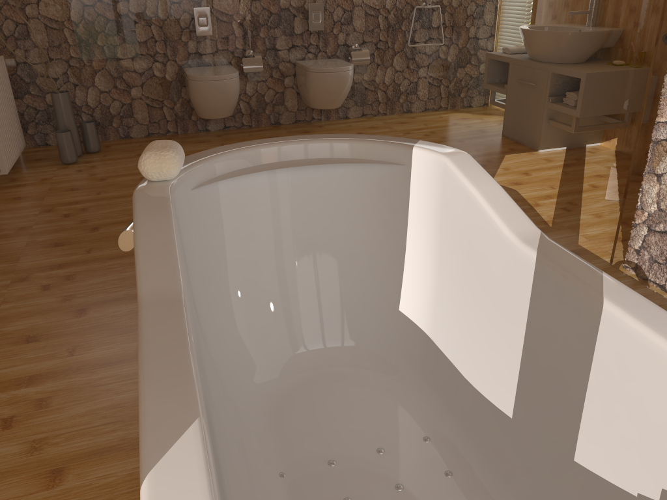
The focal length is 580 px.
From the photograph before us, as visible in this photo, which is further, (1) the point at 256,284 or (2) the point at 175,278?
(1) the point at 256,284

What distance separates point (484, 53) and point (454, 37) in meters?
0.34

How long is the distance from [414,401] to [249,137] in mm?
3287

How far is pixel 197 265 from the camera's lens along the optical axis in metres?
1.51

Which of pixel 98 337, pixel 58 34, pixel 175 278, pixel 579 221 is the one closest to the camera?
pixel 175 278

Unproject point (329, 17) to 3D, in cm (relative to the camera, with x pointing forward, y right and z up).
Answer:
(459, -3, 185)

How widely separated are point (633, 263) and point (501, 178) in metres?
1.28

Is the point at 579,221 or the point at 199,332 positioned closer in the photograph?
the point at 199,332

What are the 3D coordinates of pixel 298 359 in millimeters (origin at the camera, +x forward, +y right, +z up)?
(1756, -108, -332)

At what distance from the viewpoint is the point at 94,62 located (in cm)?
423

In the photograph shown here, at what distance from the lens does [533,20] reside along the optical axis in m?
4.60

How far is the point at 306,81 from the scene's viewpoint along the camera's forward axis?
4415 millimetres

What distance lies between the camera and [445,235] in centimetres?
156

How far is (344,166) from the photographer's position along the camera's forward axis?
1.71 m

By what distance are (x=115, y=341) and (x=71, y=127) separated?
253 centimetres

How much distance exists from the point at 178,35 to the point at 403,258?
3.37 meters

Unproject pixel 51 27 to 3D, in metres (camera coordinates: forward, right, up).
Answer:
(4.06, -1.98, 1.56)

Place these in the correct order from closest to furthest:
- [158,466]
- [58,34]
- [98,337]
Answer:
1. [158,466]
2. [98,337]
3. [58,34]

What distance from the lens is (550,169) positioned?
11.9ft

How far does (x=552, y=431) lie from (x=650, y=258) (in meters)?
1.34

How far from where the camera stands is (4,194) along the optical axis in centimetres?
340

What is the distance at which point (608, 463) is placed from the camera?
3.41ft

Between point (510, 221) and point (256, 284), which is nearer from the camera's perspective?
point (510, 221)
